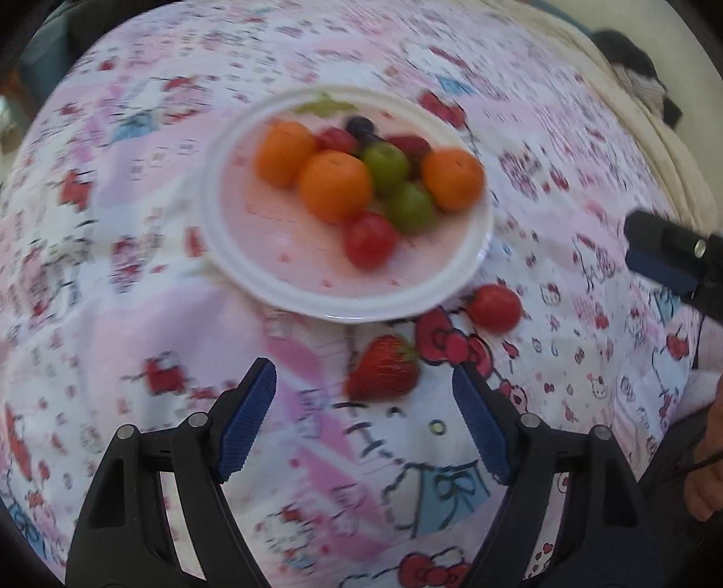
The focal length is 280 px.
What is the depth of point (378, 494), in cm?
10.5
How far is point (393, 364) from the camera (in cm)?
12.7
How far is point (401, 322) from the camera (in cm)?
15.7
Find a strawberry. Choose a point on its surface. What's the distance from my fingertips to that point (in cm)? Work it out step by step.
Where the fingertips would meet: at (362, 362), depth ≈ 13.1 cm
Strawberry: at (387, 370), depth ≈ 12.7 cm
Forward = object depth − fingertip depth = 12.7 − 13.1 = -0.4 cm
Right of the fingertips ≈ 1.2 cm
Down from the fingertips ≈ 0.3 cm
Total distance = √(forward² + right² + down²) = √((-0.4)² + 1.2² + 0.3²) = 1.3 cm
